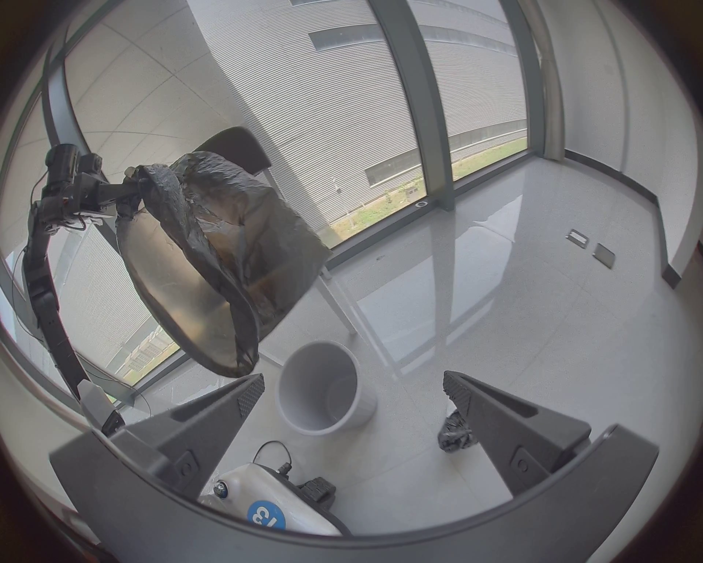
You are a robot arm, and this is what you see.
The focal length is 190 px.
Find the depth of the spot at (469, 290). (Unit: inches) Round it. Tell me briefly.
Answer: Around 27 in.
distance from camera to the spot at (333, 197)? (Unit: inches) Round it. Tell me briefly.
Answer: Close to 36 in.
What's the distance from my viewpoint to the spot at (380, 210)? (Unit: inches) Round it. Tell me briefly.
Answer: Estimated at 42 in.
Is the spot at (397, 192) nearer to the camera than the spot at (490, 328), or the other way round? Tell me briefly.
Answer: the spot at (490, 328)
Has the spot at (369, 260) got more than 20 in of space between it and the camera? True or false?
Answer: True.
